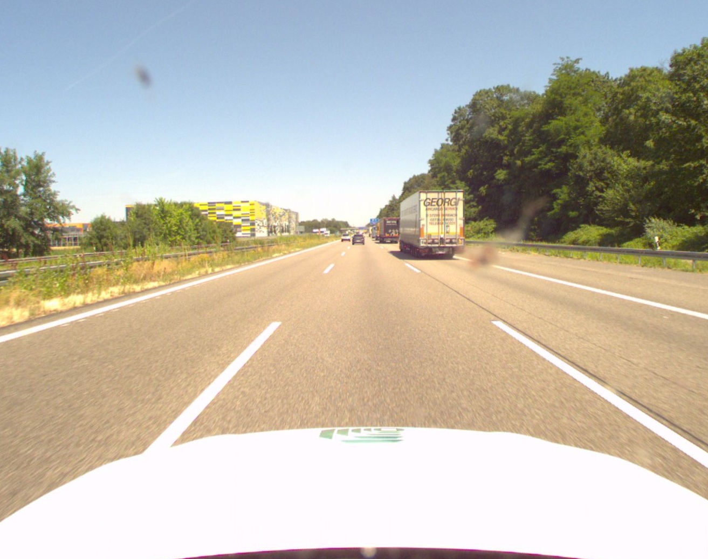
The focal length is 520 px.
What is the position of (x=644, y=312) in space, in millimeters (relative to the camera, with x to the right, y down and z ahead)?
(5368, 583, 9681)

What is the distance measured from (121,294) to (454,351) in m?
10.4

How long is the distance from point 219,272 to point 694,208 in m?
39.2

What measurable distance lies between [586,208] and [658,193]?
8.24 metres

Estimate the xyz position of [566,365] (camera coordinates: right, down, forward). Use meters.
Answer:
(2.40, 0.94, 5.97)

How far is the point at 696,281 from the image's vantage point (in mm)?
15530

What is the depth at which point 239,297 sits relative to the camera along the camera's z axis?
12.8m

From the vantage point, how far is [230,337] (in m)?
7.77

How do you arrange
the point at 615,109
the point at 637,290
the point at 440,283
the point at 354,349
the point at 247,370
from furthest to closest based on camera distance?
the point at 615,109 → the point at 440,283 → the point at 637,290 → the point at 354,349 → the point at 247,370

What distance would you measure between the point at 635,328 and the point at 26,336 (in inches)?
365

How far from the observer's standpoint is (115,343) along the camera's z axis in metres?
7.49

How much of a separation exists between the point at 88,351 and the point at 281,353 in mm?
2608

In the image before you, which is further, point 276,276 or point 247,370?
point 276,276

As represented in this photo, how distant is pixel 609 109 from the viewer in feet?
253

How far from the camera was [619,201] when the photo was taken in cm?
4447

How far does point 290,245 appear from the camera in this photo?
54.7 m

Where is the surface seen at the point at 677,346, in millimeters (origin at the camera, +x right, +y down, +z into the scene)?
(4194, 836, 6835)

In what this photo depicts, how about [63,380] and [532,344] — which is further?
[532,344]

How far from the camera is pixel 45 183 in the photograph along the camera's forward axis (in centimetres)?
5166

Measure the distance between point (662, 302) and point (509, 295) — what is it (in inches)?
124

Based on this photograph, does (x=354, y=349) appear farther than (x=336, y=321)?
No

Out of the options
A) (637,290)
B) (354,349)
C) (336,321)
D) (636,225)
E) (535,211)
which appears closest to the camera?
(354,349)

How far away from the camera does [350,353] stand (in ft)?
21.6
